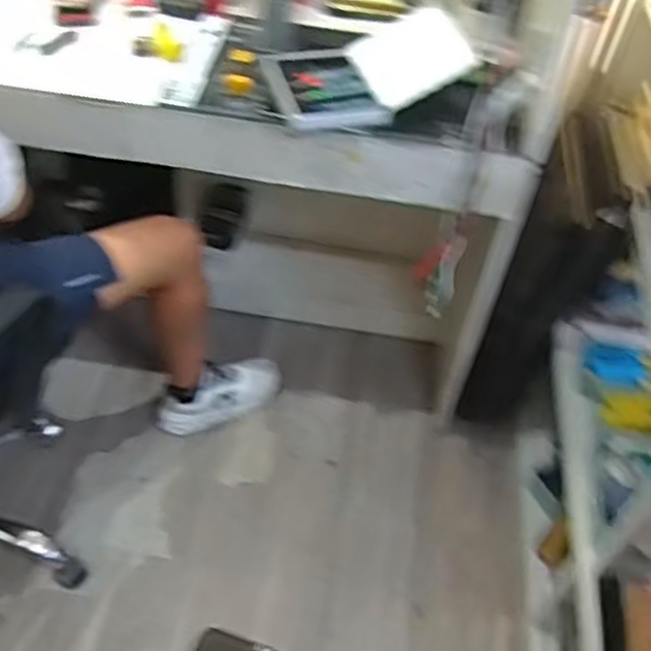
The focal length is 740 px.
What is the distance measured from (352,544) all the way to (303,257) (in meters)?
0.701

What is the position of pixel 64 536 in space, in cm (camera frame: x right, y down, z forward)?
(-51.4, 41.5, 148.1)

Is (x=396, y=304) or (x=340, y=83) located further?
(x=396, y=304)

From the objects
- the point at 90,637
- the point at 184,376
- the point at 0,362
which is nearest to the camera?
the point at 0,362

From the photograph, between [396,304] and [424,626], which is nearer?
[424,626]

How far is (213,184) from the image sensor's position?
1.756 meters

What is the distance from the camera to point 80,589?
142.3cm

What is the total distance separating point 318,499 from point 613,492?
1.911 ft

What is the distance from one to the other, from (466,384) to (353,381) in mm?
394

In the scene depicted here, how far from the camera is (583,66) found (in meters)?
1.421

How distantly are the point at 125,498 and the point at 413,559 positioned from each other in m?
0.610

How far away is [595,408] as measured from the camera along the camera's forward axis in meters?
1.327

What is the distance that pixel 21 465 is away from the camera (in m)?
1.587

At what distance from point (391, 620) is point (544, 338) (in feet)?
2.034

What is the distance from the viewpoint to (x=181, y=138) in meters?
1.193

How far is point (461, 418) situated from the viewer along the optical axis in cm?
161.2

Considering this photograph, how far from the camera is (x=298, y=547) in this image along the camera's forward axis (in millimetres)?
1453

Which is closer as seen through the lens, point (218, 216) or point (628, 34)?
point (628, 34)

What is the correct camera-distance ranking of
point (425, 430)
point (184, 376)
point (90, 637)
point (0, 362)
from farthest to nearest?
point (425, 430)
point (184, 376)
point (90, 637)
point (0, 362)

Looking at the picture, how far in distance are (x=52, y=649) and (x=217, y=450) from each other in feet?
1.581

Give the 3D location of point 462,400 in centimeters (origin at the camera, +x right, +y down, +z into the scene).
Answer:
(29.2, 15.9, 157.1)

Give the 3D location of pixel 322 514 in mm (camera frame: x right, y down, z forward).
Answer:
(-6, 377, 1494)

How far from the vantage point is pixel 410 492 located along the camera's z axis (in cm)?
160.7
